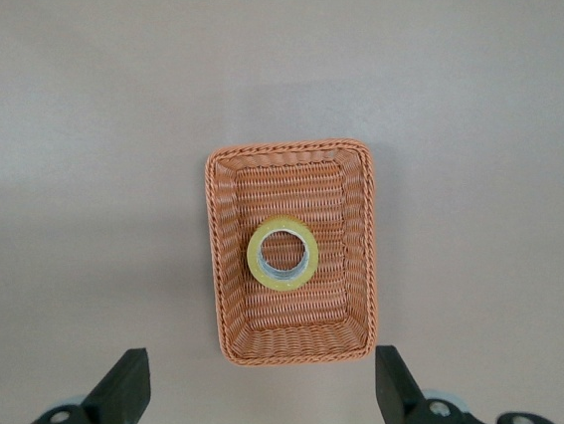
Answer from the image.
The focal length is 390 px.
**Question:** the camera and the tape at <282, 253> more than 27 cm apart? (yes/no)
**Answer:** yes

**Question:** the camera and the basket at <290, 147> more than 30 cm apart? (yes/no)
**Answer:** yes

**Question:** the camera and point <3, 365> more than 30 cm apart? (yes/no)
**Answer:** yes

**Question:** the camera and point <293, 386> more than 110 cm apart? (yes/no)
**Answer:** no

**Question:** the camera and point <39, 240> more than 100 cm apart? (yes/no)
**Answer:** no

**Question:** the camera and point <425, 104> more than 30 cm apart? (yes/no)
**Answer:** yes

